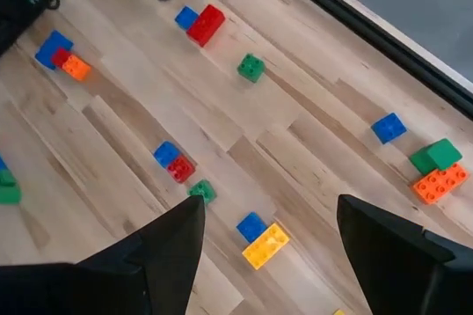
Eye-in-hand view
Is the green-on-orange block near 440,170 still farther away than 20 cm along the line the tool tip is pointing?
yes
Checking alignment with the green-on-orange block near 440,170: does the arm go left or right?
right
